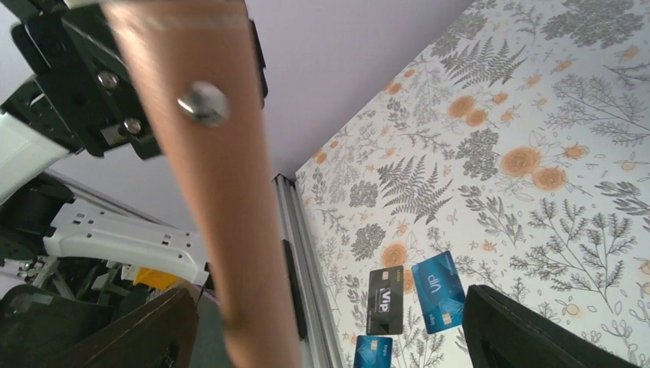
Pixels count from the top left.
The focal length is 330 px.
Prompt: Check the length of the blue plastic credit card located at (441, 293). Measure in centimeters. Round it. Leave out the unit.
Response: 8

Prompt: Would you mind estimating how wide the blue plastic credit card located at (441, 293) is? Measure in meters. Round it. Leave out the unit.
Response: 0.05

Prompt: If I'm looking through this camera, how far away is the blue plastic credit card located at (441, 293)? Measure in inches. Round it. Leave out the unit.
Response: 15

